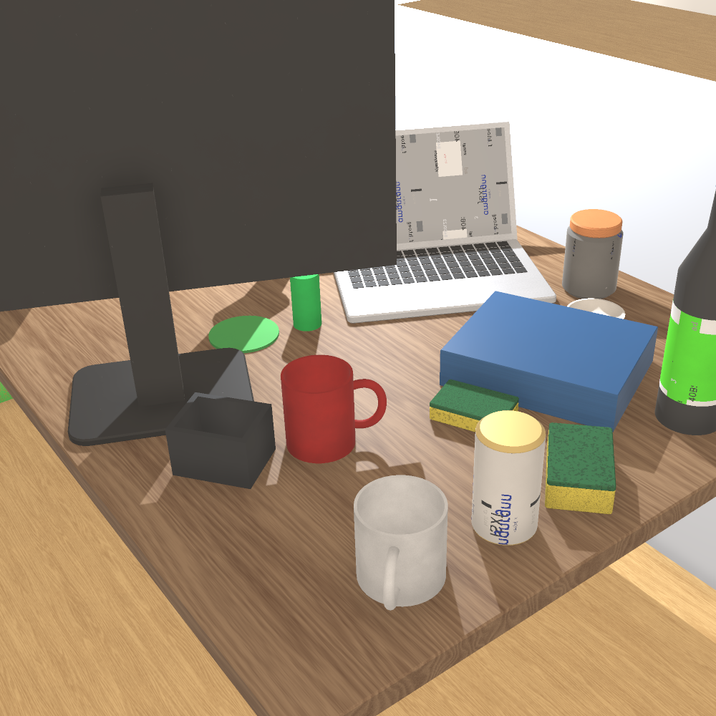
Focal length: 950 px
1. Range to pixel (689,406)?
41.9 inches
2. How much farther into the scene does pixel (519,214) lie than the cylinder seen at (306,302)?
22.6 inches
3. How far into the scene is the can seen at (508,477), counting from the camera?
34.9 inches
